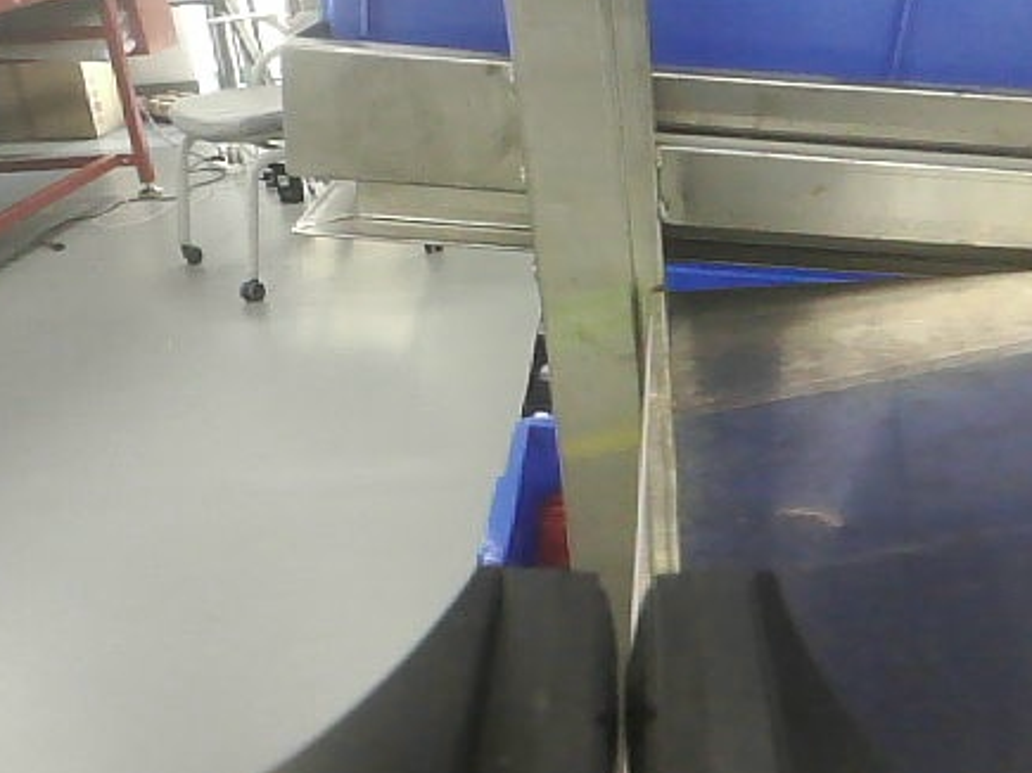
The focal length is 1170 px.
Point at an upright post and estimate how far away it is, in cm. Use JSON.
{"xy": [584, 219], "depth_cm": 57.3}
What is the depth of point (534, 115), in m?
0.55
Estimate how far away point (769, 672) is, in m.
0.09
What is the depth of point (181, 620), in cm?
168.3
